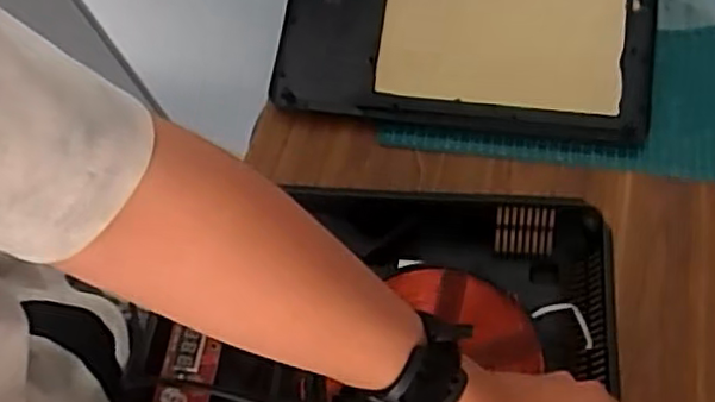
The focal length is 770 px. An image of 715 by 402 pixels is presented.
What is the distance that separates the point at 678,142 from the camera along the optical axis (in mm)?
665

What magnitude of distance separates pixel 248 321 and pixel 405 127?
1.268ft

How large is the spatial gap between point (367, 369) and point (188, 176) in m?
0.13

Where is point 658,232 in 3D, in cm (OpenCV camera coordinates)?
(25.8, 2.6, 63.9)

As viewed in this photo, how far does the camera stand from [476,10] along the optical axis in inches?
29.66

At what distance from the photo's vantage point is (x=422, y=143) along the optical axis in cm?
71.4

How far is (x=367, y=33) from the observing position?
75.5cm

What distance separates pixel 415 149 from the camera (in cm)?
71.6

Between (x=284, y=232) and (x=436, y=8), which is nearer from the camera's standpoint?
(x=284, y=232)

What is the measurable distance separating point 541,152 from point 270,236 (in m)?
0.40

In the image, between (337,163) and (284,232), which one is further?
(337,163)

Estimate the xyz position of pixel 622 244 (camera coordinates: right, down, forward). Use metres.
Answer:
(0.225, 0.036, 0.634)

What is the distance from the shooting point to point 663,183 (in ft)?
2.17

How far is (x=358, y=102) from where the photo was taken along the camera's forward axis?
727mm

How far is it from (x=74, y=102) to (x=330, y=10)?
0.51 metres

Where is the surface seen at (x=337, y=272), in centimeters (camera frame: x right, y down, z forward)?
(-0.8, 3.4, 37.6)

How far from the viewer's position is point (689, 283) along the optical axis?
24.47 inches

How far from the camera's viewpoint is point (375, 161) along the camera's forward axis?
0.72 metres

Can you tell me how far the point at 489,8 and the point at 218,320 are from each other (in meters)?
0.50

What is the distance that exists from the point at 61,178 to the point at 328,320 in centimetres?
14.0
